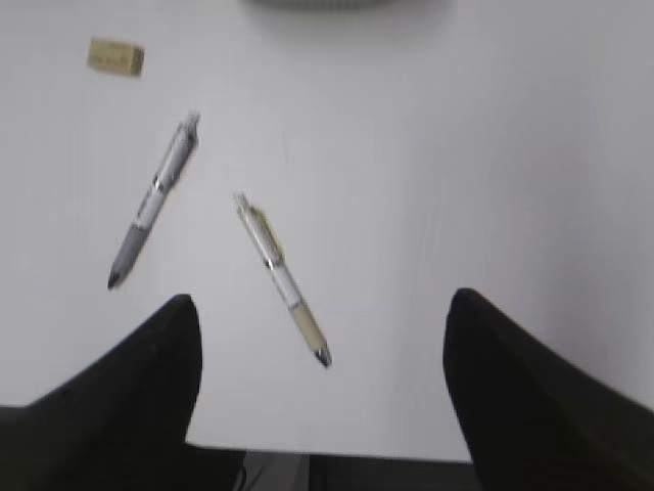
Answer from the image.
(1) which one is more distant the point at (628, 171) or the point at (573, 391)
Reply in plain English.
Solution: The point at (628, 171) is farther.
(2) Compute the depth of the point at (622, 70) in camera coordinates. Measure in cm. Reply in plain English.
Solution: Roughly 34.9 cm from the viewpoint.
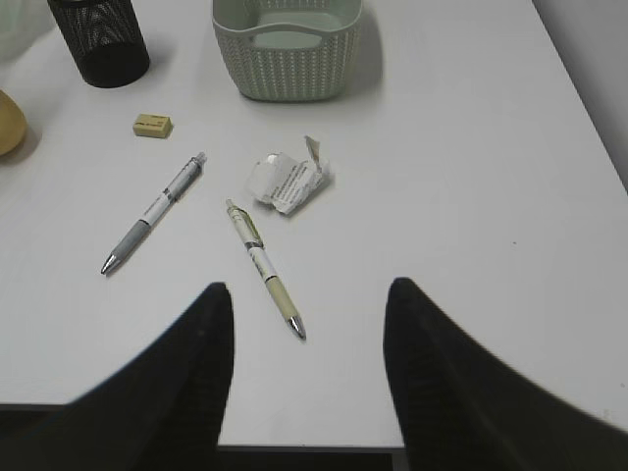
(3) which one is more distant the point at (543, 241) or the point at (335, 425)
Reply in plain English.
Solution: The point at (543, 241) is farther.
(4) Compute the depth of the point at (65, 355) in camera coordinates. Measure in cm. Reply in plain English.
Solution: Roughly 35.2 cm from the viewpoint.
